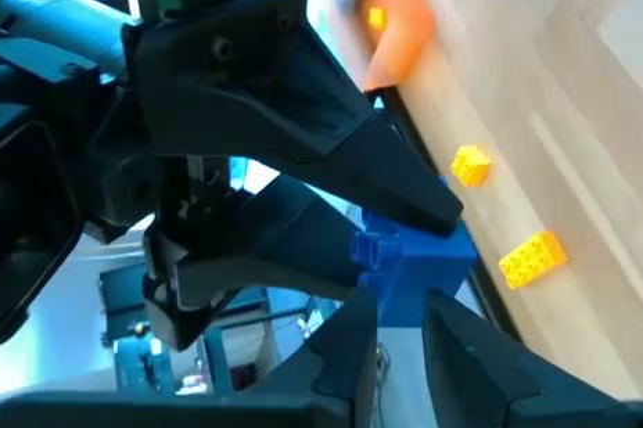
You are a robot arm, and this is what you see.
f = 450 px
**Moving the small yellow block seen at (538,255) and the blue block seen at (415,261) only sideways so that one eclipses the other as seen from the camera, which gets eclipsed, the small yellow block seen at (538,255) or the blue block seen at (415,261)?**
the small yellow block

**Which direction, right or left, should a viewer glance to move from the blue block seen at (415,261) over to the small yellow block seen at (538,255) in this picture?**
right

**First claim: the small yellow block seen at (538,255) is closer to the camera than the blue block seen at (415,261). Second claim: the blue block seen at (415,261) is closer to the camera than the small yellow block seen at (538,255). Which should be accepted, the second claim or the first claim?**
the second claim

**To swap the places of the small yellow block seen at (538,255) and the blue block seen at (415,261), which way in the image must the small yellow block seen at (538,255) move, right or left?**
left

